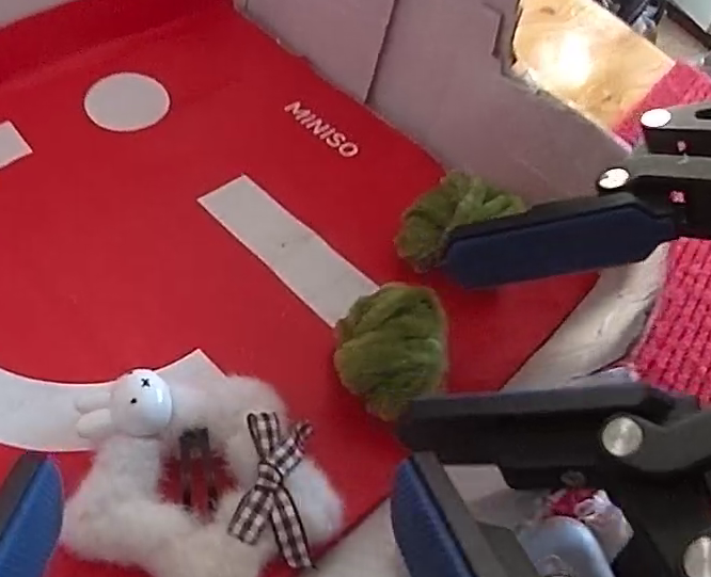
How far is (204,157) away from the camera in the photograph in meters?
0.223

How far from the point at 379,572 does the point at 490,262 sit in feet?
0.262

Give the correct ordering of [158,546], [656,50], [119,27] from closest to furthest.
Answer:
[158,546] < [119,27] < [656,50]

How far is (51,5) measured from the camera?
211 mm

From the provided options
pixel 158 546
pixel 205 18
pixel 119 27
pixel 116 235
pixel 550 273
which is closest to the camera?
pixel 158 546

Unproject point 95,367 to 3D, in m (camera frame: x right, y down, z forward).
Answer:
(-0.069, 0.021, 0.164)

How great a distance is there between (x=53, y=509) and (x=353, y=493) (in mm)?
77

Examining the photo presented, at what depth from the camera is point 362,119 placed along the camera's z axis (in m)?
0.251

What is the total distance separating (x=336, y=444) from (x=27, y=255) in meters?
0.107

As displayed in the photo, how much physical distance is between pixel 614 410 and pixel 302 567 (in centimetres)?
7.6

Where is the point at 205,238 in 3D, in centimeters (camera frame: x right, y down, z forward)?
(-4.7, -1.6, 20.1)

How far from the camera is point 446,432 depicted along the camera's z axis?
5.00 inches

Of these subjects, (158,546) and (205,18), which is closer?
(158,546)

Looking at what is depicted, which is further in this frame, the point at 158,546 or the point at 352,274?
the point at 352,274

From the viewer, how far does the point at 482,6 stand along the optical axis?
0.677 ft

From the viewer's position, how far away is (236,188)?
217 millimetres

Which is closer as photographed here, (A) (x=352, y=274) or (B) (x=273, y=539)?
(B) (x=273, y=539)

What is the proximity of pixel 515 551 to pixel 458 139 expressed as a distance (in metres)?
0.179

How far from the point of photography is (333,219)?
217 mm

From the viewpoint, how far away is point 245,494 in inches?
5.41

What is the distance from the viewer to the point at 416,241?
196 millimetres

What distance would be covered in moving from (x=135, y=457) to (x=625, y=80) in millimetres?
354

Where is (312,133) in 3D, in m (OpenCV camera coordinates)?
(-0.015, -0.058, 0.242)
